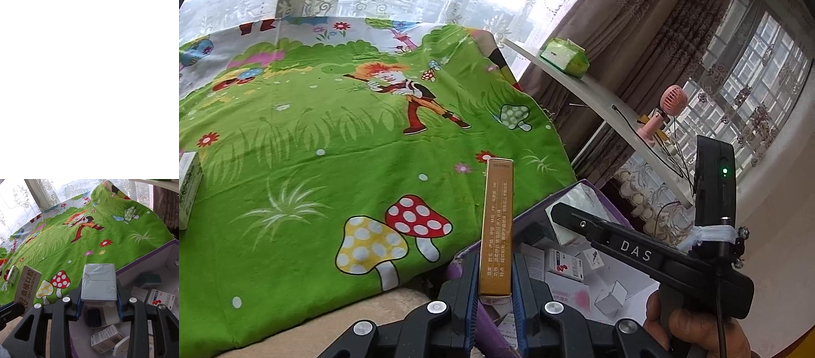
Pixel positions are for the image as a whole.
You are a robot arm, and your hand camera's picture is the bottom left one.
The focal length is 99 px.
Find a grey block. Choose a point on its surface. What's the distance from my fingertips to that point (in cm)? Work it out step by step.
Where the fingertips would meet: pixel (101, 282), depth: about 12.9 cm
Grey block: pixel (99, 282), depth: about 9.2 cm
Forward = object depth - fingertip depth = 9.2 - 12.9 = -3.7 cm
Right of the fingertips: about -0.2 cm
Down from the fingertips: about -1.1 cm
Total distance = sqrt(forward^2 + right^2 + down^2) = sqrt((-3.7)^2 + (-0.2)^2 + (-1.1)^2) = 3.9 cm
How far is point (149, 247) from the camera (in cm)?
20.3
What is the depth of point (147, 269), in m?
0.225
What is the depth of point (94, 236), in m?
0.287
